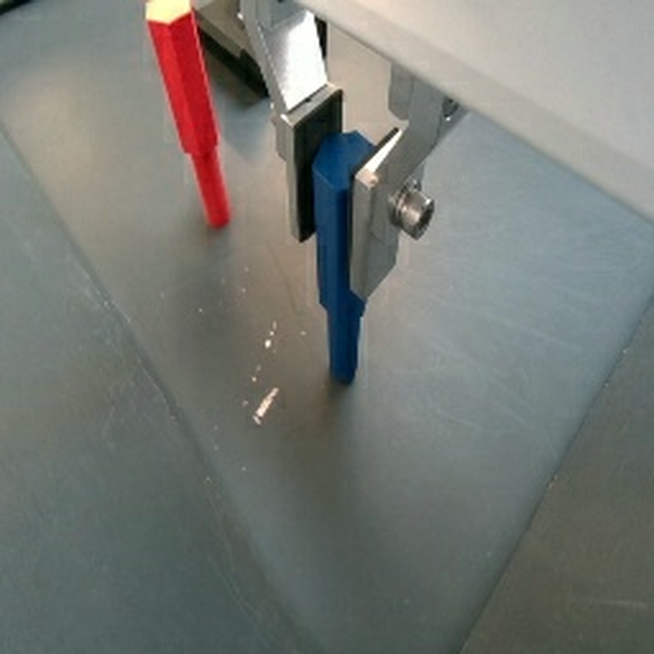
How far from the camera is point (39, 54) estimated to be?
1.176 ft

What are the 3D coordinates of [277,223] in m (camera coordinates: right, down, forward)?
(-0.028, -0.051, 0.261)

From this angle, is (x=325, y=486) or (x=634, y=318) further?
(x=634, y=318)

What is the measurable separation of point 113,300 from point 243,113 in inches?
5.90

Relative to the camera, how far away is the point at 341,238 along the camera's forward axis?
0.459ft

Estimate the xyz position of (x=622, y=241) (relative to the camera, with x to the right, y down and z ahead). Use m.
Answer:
(0.189, -0.040, 0.246)

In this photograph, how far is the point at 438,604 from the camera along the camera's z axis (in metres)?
0.166

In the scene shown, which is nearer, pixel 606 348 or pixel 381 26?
pixel 381 26

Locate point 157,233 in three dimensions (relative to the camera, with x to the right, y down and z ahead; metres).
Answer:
(-0.107, -0.046, 0.261)

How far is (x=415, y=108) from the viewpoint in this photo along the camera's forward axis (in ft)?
0.326

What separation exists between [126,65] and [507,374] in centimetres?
35.8

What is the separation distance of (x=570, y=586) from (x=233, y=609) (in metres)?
0.124

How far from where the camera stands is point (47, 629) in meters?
0.116

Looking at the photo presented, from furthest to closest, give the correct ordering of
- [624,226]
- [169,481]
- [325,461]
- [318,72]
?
[624,226]
[325,461]
[169,481]
[318,72]

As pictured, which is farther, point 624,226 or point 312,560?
point 624,226

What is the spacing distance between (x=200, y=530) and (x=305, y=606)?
0.165 feet

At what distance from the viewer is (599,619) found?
0.430 ft

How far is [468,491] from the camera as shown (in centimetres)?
18.5

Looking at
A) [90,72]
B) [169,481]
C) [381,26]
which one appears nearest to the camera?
[381,26]

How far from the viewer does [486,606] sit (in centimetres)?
15.8

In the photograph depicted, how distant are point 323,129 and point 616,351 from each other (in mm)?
189

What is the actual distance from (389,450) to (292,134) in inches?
4.79

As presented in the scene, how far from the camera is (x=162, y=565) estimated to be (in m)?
0.143
